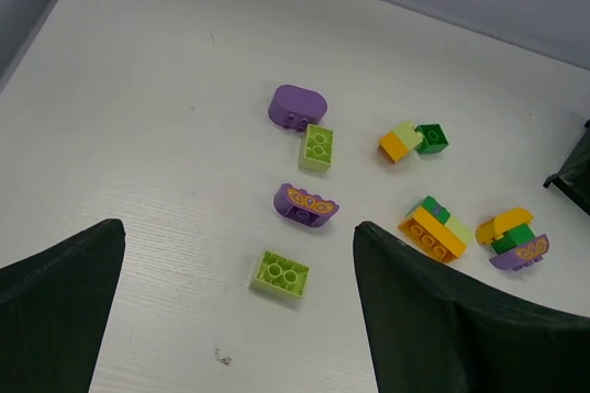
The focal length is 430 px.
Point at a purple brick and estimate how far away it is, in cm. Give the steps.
Pixel: (296, 107)
Endpoints: (272, 100), (321, 117)
Span in pixels = sqrt((321 - 272)^2 + (117 - 100)^2) = 52 px
True span ≈ 5.8 cm
Distance = focal length * true span / span in pixels = 430 * 5.8 / 52 = 48.0 cm
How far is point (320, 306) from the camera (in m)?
0.41
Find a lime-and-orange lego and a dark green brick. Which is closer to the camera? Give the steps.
Lime-and-orange lego: at (437, 242), depth ≈ 45.0 cm
Dark green brick: at (435, 141), depth ≈ 52.1 cm
Depths: 45.0 < 52.1
Answer: lime-and-orange lego
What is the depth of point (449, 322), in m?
0.07
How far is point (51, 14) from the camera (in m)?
0.51
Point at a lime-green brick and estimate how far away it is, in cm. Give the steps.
Pixel: (318, 139)
Endpoints: (301, 145), (332, 151)
Span in pixels = sqrt((332 - 301)^2 + (151 - 145)^2) = 32 px
True span ≈ 3.7 cm
Distance = focal length * true span / span in pixels = 430 * 3.7 / 32 = 49.7 cm
